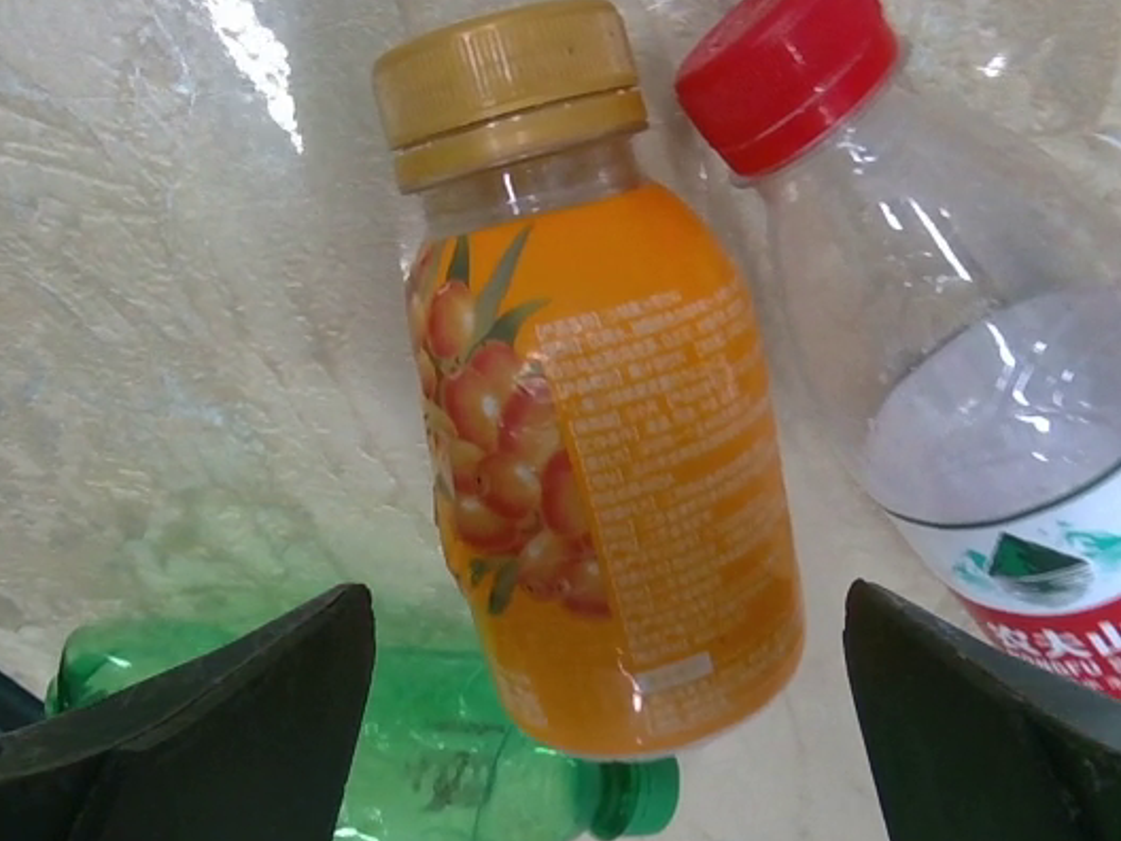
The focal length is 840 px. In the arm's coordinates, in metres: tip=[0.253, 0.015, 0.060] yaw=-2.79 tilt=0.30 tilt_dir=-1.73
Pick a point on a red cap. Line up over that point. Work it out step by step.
Red cap: at (803, 49)
Spot straight below the gripper: (607, 599)
Offset right in the picture ~ 0.031 m
Offset up in the picture ~ 0.084 m
Picture right, in the arm's axes = (cos(yaw), sin(yaw)) = (cos(-2.79), sin(-2.79)) = (-0.939, -0.344)
Picture up, in the arm's axes = (-sin(yaw), cos(yaw)) = (0.344, -0.939)
Move = offset right * picture right + offset up * picture up = 0.031 * (-0.939, -0.344) + 0.084 * (0.344, -0.939) = (0.000, -0.090) m
New position = tip + move = (0.253, 0.015) + (0.000, -0.090) = (0.253, -0.075) m
Distance to move = sqrt(0.000**2 + (-0.090)**2) = 0.090 m
Lined up before moving (within 0.02 m)? 0.090 >= 0.02, so no
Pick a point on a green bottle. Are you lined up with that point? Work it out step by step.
Green bottle: at (459, 805)
Spot straight below the gripper: (607, 599)
Offset right in the picture ~ -0.033 m
Offset up in the picture ~ -0.068 m
Picture right, in the arm's axes = (cos(yaw), sin(yaw)) = (cos(-2.79), sin(-2.79)) = (-0.939, -0.344)
Picture up, in the arm's axes = (-sin(yaw), cos(yaw)) = (0.344, -0.939)
Move = offset right * picture right + offset up * picture up = -0.033 * (-0.939, -0.344) + (-0.068) * (0.344, -0.939) = (0.008, 0.075) m
New position = tip + move = (0.253, 0.015) + (0.008, 0.075) = (0.261, 0.090) m
Distance to move = sqrt(0.008**2 + 0.075**2) = 0.075 m
Lined up (within 0.02 m)? 0.075 >= 0.02, so no
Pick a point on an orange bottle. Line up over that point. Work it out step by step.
Orange bottle: at (610, 502)
Spot straight below the gripper: (607, 599)
Offset right in the picture ~ 0.000 m
Offset up in the picture ~ 0.029 m
Picture right, in the arm's axes = (cos(yaw), sin(yaw)) = (cos(-2.79), sin(-2.79)) = (-0.939, -0.344)
Picture up, in the arm's axes = (-sin(yaw), cos(yaw)) = (0.344, -0.939)
Move = offset right * picture right + offset up * picture up = 0.000 * (-0.939, -0.344) + 0.029 * (0.344, -0.939) = (0.010, -0.027) m
New position = tip + move = (0.253, 0.015) + (0.010, -0.027) = (0.263, -0.012) m
Distance to move = sqrt(0.010**2 + (-0.027)**2) = 0.029 m
Lined up before moving (within 0.02 m)? 0.029 >= 0.02, so no
